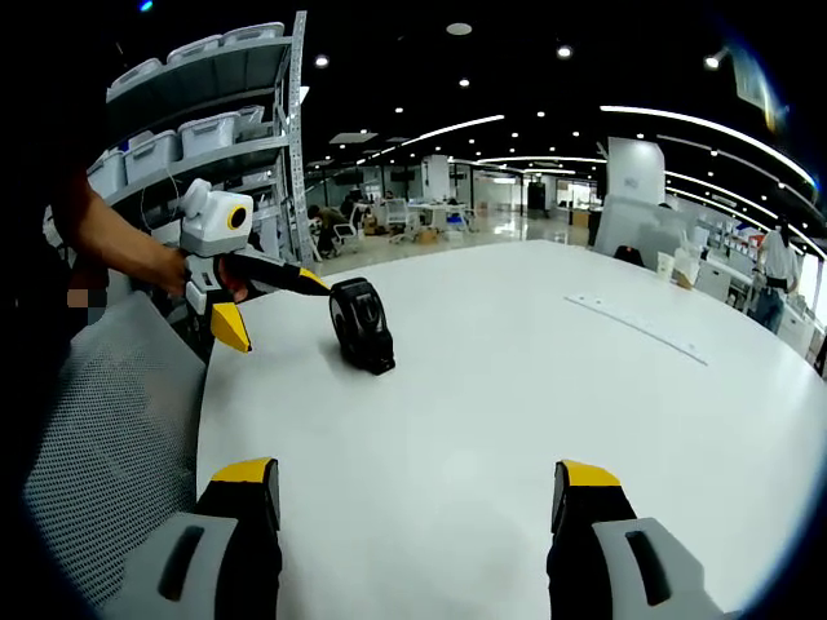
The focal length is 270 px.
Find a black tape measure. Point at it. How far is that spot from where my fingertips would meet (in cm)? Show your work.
Where the fingertips would meet: at (424, 454), depth ~ 12.5 cm
Black tape measure: at (357, 313), depth ~ 27.4 cm
Ahead = object depth - fingertip depth = 27.4 - 12.5 = 14.9 cm
Right of the fingertips ~ -6.4 cm
Down from the fingertips ~ -7.8 cm
Straight-line distance = sqrt(ahead**2 + right**2 + down**2) = sqrt(14.9**2 + (-6.4)**2 + (-7.8)**2) = 18.0 cm
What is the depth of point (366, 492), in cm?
16.1
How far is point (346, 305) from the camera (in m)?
0.283
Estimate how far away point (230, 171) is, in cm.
86.7
